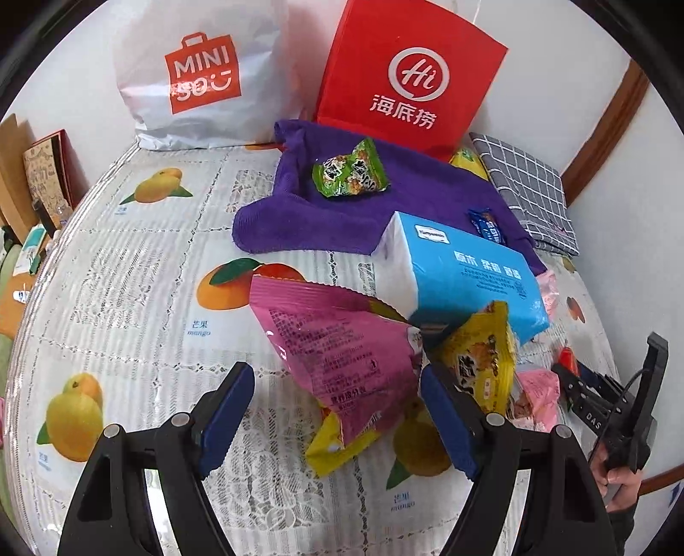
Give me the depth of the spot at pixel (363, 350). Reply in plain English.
It's roughly 11.8 cm from the lens.
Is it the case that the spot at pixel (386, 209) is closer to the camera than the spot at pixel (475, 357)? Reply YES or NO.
NO
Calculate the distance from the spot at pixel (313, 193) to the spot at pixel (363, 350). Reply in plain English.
Looks like 19.5 cm.
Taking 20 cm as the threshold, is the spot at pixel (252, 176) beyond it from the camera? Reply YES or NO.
YES
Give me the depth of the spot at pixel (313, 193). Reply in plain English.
The spot at pixel (313, 193) sits about 25.8 cm away.
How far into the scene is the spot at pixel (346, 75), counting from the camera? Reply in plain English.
Maybe 24.9 cm.
